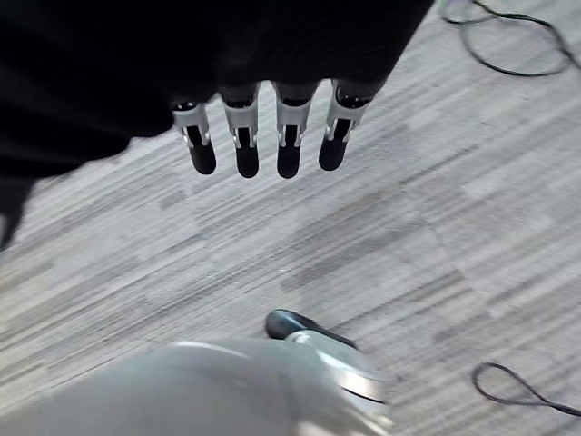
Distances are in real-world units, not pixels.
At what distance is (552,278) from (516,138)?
0.274 metres

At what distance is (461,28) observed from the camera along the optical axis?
0.616 meters

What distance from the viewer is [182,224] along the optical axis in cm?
62.3

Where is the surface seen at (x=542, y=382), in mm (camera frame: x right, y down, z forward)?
(444, 255, 485)

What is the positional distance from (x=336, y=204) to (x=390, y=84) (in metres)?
0.287

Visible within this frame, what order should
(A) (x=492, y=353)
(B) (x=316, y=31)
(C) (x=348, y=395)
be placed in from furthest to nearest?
(A) (x=492, y=353), (C) (x=348, y=395), (B) (x=316, y=31)

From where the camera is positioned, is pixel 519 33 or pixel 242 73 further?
pixel 519 33

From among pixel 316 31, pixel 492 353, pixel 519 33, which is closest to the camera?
pixel 316 31

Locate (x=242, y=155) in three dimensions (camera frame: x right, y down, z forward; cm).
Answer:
(-2.6, -5.0, 18.0)

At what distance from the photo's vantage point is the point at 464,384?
0.502 meters

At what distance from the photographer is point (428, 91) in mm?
600

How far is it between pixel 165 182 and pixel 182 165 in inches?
2.12

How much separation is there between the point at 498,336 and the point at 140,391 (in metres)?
0.578

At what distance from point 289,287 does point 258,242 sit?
0.113 meters

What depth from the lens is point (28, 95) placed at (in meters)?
0.083

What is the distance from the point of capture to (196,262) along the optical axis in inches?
23.81

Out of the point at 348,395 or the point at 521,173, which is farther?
the point at 521,173

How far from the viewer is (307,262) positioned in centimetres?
57.6

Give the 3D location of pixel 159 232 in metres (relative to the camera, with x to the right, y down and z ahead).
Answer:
(-0.275, -0.005, 0.627)

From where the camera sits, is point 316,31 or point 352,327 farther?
point 352,327

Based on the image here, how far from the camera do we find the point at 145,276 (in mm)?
613

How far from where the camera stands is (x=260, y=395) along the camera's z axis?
217mm

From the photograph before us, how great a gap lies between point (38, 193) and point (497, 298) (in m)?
1.011
